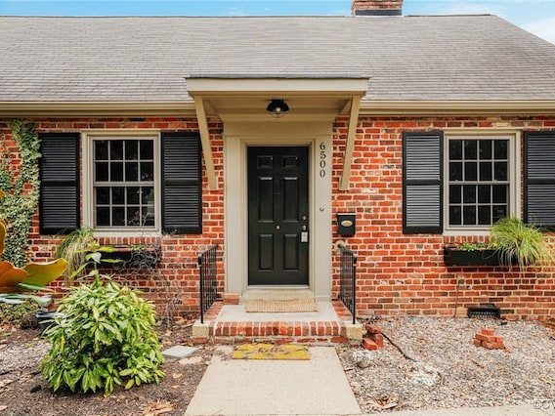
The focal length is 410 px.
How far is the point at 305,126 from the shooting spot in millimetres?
5525

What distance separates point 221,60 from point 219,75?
220 cm

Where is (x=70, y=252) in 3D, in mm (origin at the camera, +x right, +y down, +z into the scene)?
(-2681, 577, 5301)

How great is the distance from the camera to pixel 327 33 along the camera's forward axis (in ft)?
25.3

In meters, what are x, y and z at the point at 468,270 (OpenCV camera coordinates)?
(2.62, 0.85, 5.56)

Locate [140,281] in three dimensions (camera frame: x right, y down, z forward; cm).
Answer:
(-190, 102, 565)

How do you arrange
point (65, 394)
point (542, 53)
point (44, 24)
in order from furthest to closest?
point (44, 24), point (542, 53), point (65, 394)

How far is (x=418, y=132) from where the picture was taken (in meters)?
5.51

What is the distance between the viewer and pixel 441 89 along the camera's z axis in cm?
557

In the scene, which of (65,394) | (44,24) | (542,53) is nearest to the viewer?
(65,394)

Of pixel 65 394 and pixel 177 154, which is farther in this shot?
pixel 177 154

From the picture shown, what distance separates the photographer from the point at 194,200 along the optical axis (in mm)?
5575

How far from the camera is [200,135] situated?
17.1 ft

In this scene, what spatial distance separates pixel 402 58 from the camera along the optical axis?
660cm

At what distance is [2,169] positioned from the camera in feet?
18.1

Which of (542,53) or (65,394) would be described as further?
(542,53)

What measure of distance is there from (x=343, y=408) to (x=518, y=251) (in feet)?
11.5

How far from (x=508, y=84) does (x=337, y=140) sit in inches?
100

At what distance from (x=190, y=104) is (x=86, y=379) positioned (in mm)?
3392

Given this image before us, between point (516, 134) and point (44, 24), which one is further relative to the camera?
point (44, 24)

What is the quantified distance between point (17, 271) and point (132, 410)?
7.53 feet

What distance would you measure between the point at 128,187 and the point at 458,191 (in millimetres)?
4618

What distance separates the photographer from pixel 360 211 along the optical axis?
18.3 ft
